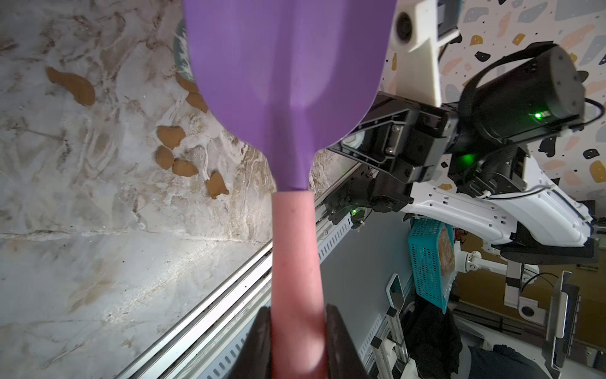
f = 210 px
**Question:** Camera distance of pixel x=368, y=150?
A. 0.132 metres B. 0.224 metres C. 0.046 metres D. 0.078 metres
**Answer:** B.

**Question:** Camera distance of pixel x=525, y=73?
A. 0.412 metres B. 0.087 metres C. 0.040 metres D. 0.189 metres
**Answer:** D.

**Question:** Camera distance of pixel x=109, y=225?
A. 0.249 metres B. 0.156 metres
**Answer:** A.

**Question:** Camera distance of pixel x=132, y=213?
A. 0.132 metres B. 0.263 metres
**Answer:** B.

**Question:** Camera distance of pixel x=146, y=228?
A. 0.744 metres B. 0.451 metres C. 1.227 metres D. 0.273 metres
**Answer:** D.

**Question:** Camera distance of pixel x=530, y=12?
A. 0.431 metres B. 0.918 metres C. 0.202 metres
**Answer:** A.

